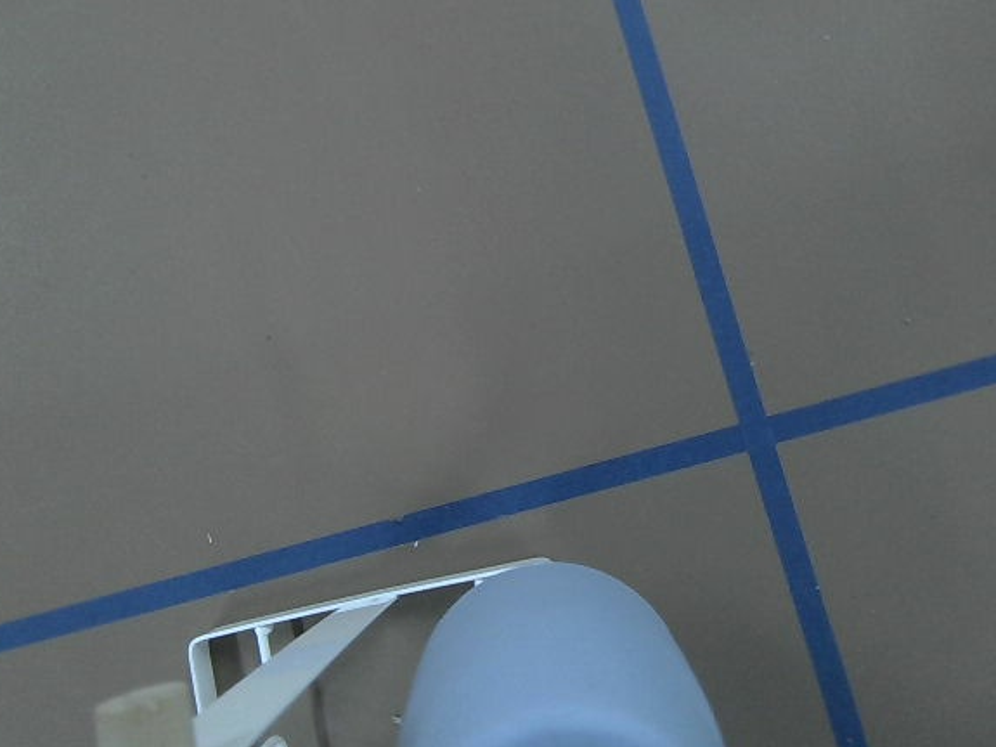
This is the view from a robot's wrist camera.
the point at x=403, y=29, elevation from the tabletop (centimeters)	0
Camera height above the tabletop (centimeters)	29
